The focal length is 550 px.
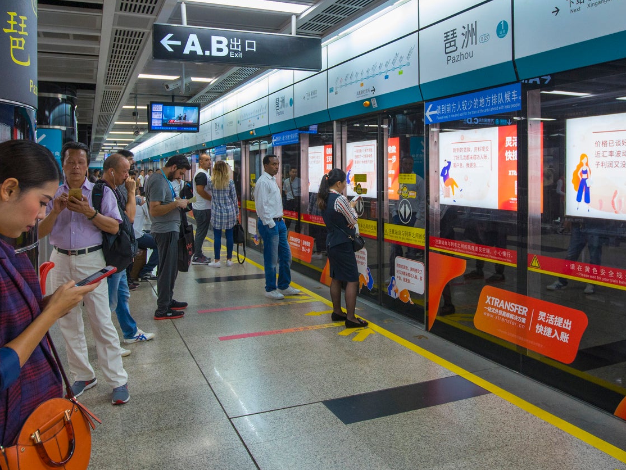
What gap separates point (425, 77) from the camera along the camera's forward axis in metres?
5.39

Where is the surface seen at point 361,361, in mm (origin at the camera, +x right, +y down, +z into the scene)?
(430, 1049, 4744)

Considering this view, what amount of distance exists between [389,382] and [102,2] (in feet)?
16.8

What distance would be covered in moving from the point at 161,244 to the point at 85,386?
84.0 inches

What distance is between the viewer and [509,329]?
4.46 metres

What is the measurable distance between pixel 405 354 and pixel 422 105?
97.7 inches

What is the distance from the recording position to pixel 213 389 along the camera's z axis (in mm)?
4278

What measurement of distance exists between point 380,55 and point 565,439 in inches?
179

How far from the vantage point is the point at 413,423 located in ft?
11.6

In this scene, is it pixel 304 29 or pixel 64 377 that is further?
pixel 304 29

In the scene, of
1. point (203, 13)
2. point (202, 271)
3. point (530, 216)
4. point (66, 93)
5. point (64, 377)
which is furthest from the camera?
point (66, 93)

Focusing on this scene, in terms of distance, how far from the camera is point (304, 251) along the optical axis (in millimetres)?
9092

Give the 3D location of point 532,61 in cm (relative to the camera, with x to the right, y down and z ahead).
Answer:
(165, -131, 390)

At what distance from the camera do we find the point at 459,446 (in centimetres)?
323

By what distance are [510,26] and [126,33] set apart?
205 inches

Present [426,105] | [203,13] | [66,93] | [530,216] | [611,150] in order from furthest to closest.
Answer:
[66,93], [203,13], [426,105], [530,216], [611,150]

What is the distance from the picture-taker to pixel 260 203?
7262 mm

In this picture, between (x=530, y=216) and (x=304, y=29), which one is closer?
(x=530, y=216)

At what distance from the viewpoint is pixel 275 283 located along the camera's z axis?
7.40 meters

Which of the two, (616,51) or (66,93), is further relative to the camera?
(66,93)

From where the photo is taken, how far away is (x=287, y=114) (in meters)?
9.46

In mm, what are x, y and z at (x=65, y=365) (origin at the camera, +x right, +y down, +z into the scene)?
(-1997, 1049, 5052)

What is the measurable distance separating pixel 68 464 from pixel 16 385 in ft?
0.89
